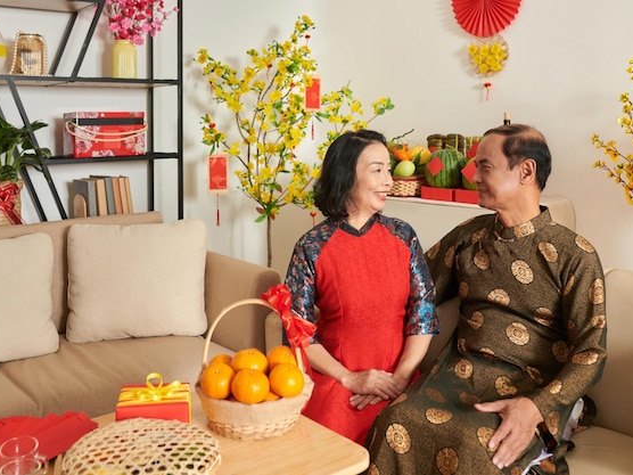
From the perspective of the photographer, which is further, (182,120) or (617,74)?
(182,120)

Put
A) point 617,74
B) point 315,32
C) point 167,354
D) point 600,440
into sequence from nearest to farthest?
point 600,440 → point 167,354 → point 617,74 → point 315,32

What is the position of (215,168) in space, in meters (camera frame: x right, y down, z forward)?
(-0.47, -0.32, 3.56)

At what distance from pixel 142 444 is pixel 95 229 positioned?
158 cm

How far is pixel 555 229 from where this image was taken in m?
2.16

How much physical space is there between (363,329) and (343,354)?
97 millimetres

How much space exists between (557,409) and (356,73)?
2785 mm

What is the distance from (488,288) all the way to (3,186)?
6.29ft

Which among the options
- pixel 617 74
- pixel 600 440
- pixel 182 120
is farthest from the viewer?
pixel 182 120

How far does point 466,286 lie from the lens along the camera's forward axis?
2.29m

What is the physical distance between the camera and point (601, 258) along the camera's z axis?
133 inches

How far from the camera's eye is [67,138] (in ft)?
11.2

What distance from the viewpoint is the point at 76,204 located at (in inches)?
135

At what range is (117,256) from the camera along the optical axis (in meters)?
2.80

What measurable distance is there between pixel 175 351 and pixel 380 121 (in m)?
2.03

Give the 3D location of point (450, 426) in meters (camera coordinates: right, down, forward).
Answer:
(0.33, 0.47, 1.93)

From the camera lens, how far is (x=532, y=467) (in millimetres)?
1910

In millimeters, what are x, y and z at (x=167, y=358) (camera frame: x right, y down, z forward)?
(-510, 414, 2639)

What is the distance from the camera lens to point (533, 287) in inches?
84.0

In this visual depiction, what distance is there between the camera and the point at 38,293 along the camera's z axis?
2.63 m

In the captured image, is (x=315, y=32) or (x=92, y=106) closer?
(x=92, y=106)

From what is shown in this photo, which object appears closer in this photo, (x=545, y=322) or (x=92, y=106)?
(x=545, y=322)

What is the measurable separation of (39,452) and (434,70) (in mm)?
2914
